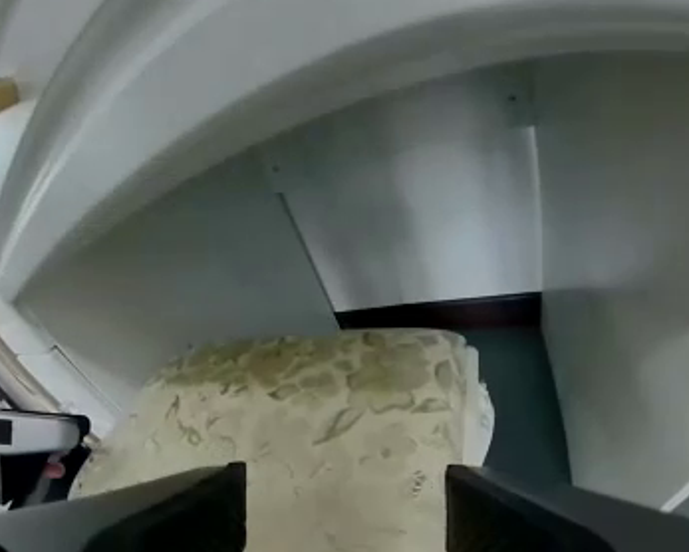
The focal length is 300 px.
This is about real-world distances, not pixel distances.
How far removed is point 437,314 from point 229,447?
0.745m

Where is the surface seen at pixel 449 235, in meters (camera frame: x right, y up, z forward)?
(0.247, 0.100, 0.694)

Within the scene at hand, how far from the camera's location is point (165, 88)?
2.88 inches

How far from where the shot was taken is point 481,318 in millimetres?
797

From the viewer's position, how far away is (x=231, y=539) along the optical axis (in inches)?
2.52

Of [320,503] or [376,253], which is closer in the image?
[320,503]

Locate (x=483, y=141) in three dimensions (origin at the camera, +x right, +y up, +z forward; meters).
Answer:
(0.274, 0.273, 0.559)

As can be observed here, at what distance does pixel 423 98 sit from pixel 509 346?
0.633 metres

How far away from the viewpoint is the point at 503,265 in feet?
2.273

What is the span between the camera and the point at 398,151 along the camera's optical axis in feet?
2.039

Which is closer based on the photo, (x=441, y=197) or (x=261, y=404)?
(x=261, y=404)

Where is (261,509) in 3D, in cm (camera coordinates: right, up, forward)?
(-4.8, -13.1, 13.5)

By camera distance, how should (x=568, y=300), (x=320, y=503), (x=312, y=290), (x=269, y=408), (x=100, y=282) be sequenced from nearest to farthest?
1. (x=320, y=503)
2. (x=269, y=408)
3. (x=100, y=282)
4. (x=568, y=300)
5. (x=312, y=290)

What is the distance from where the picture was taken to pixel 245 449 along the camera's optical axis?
17.4 cm

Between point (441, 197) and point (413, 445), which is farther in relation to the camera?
point (441, 197)

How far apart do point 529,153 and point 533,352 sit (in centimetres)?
48.1

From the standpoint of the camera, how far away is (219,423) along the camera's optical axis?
0.203 meters

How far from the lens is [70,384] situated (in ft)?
0.974

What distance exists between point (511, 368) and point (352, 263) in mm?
504

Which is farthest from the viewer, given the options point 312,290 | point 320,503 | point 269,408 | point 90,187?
point 312,290

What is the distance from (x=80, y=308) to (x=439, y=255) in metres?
0.717

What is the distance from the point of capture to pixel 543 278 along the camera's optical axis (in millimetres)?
653

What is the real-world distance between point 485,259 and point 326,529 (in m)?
0.700
